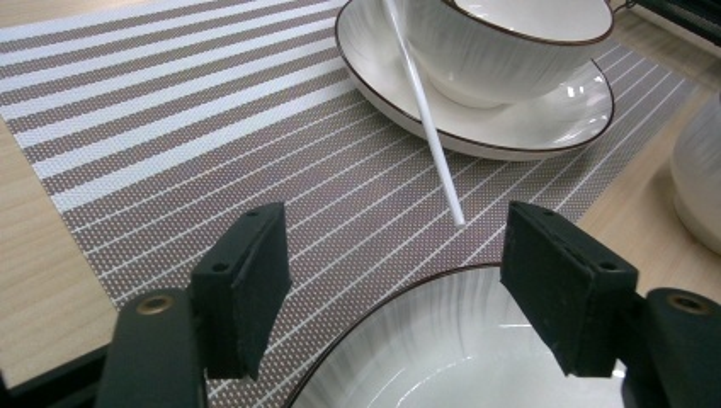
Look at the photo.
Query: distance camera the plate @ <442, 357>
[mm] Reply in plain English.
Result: Roughly 130mm.
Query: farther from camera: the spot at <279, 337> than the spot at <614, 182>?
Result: Nope.
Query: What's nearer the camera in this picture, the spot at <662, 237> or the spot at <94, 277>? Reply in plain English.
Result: the spot at <94, 277>
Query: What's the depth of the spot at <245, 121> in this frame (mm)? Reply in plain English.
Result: Estimated at 207mm.
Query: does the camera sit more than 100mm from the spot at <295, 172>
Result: Yep.
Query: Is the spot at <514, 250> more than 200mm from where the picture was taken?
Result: Nope.
